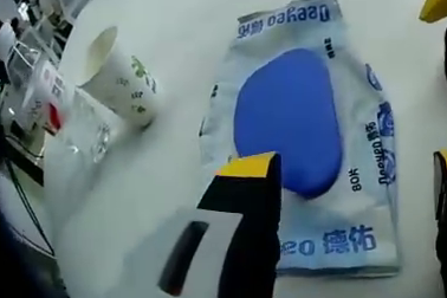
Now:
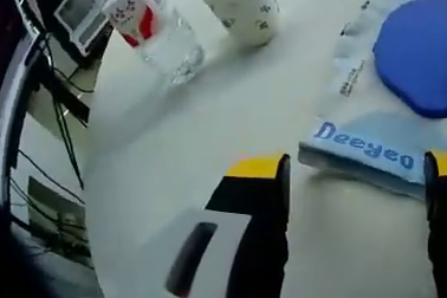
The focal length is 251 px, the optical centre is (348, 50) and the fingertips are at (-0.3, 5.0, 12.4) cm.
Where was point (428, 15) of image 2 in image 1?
[278, 79]
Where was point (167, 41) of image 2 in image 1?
[76, 126]
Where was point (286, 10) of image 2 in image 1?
[164, 84]
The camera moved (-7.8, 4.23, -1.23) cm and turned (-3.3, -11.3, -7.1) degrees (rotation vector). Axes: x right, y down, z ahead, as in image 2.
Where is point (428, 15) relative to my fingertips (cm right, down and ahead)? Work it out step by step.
Same point in image 1: (278, 79)
Lens distortion: small
With the camera's turn undone = (278, 79) rotated by (3.3, 11.3, 7.1) degrees = (327, 58)
Shift in x = 327 - 428 = -101 px
Pixels from centre = 327 - 348 = -21 px
Depth = (focal length * move right - pixels from centre * move ahead) / shift = (251 * (-7.8) - (-21) * (-1.23)) / (-101) = (-1957.8 - 25.83) / (-101) = -1983.63 / (-101) = 19.6 cm
Right of the camera ≈ 6.6 cm
Down from the camera ≈ -2.8 cm
From the fingertips = (right, down, depth) - fingertips = (6.6, -2.8, 19.6) - (-0.3, 5.0, 12.4) = (6.9, -7.8, 7.2) cm
Would the fingertips close on that exact spot? no
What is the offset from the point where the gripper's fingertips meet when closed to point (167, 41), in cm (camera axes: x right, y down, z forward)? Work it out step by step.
Same point in image 1: (76, 126)
Lens distortion: too large to triangulate
Estimated depth ≈ 18.1 cm
Right of the camera ≈ -16.2 cm
Down from the camera ≈ -0.8 cm
From the fingertips = (right, down, depth) - fingertips = (-16.2, -0.8, 18.1) - (-0.3, 5.0, 12.4) = (-15.9, -5.8, 5.7) cm
Would the fingertips close on that exact spot? no
